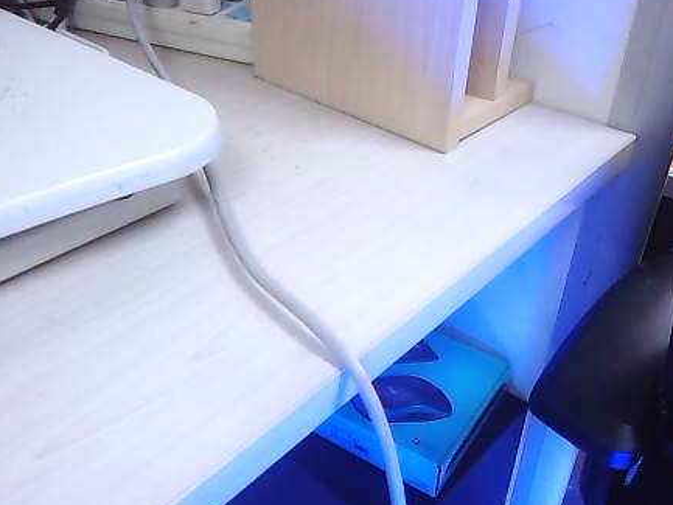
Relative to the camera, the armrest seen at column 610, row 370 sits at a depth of 44 centimetres.
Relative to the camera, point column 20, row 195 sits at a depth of 32 centimetres.
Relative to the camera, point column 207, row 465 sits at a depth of 27 centimetres.
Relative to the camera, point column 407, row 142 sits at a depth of 49 centimetres.
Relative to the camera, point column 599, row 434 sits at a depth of 40 centimetres.
